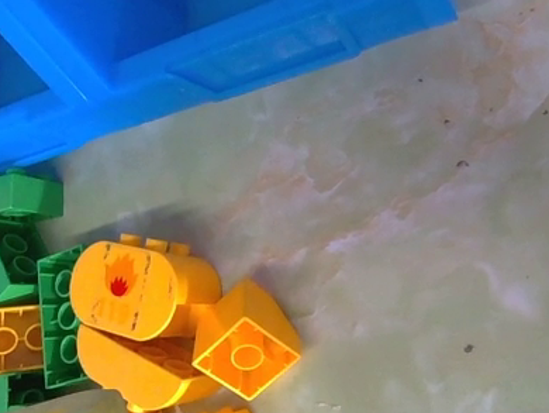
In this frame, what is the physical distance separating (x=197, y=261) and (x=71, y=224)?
0.100 meters

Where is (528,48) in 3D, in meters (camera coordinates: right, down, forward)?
(0.101, -0.063, 0.206)

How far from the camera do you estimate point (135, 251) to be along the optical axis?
0.251 meters

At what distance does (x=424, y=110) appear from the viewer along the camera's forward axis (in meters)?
0.225

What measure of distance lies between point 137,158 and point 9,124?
0.201 feet

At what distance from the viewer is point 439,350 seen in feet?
0.677

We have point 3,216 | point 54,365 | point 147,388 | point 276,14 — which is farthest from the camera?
point 3,216

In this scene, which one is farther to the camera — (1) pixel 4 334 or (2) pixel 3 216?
(2) pixel 3 216

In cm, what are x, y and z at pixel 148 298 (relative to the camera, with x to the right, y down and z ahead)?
(-5.3, 3.9, 24.3)

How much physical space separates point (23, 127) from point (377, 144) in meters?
0.166

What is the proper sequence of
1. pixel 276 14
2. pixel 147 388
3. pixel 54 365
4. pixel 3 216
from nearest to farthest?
pixel 276 14
pixel 147 388
pixel 54 365
pixel 3 216

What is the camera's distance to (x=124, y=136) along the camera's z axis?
31.1cm

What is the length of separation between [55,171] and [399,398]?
0.234 meters

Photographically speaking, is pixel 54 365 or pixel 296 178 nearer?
pixel 296 178

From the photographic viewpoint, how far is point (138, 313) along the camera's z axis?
24.4cm

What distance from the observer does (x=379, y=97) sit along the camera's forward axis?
0.236 metres

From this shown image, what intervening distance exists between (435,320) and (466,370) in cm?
2.1

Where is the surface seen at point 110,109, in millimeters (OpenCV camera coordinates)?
(-72, -43, 254)

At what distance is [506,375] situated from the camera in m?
0.193

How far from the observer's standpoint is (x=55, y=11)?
0.723ft

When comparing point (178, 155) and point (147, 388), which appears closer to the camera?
point (147, 388)

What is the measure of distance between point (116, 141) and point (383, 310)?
178 mm

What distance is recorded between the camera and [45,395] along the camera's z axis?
28.9 centimetres
